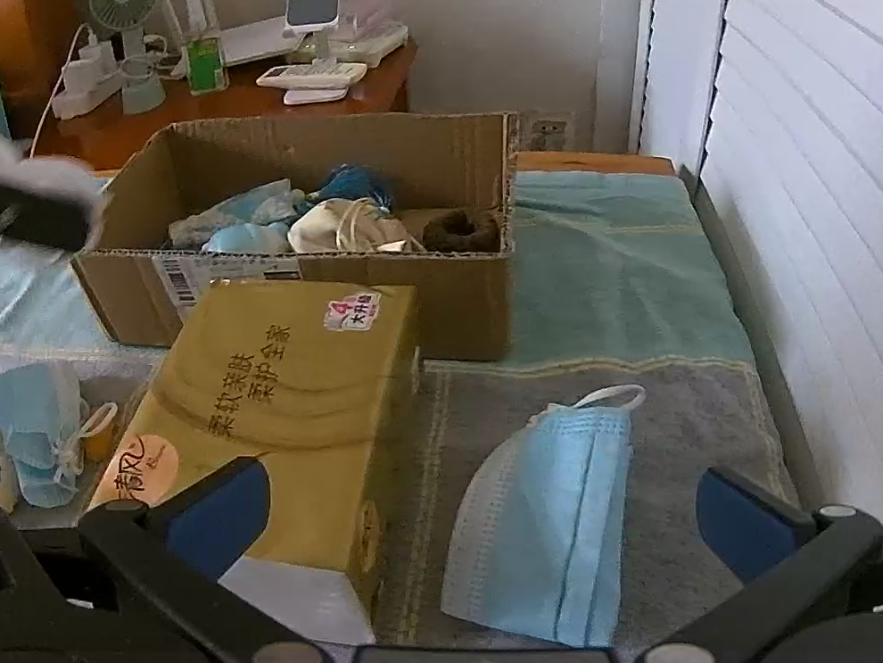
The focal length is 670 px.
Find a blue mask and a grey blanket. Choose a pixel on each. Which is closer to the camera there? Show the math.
Blue mask: pixel (554, 506), depth ≈ 21.2 cm
Grey blanket: pixel (697, 417), depth ≈ 27.4 cm
Depths: 21.2 < 27.4
Closer: blue mask
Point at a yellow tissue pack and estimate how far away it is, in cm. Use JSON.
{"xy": [295, 399], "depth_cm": 21.8}
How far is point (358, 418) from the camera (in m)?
0.212
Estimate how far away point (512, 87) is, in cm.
98.4
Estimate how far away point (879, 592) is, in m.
0.072
